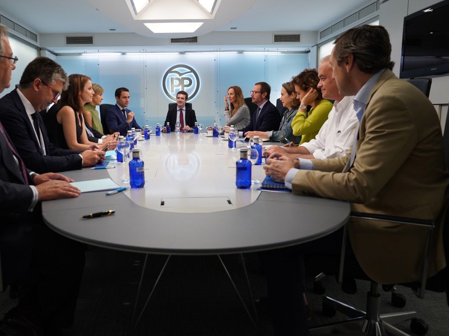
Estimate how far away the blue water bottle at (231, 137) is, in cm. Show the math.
Opposite edges: (230, 126), (234, 149)
True size ≈ 20.9 cm
Size in the image = √((234 - 230)² + (149 - 126)²) = 23 px
Focal length ≈ 350 px
Depth = focal length × true size / size in the image = 350 × 20.9 / 23 = 318.0 cm
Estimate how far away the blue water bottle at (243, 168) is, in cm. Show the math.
Opposite edges: (243, 147), (243, 189)
True size ≈ 19.7 cm
Size in the image = 189 - 147 = 42 px
Depth = focal length × true size / size in the image = 350 × 19.7 / 42 = 164.2 cm
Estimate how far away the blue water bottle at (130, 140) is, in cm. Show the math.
Opposite edges: (128, 130), (130, 150)
True size ≈ 18.8 cm
Size in the image = √((130 - 128)² + (150 - 130)²) = 20 px
Depth = focal length × true size / size in the image = 350 × 18.8 / 20 = 329.0 cm
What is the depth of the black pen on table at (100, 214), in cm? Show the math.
Opposite edges: (81, 217), (115, 212)
True size ≈ 12.1 cm
Size in the image = √((115 - 81)² + (217 - 212)²) = 34 px
Depth = focal length × true size / size in the image = 350 × 12.1 / 34 = 124.6 cm
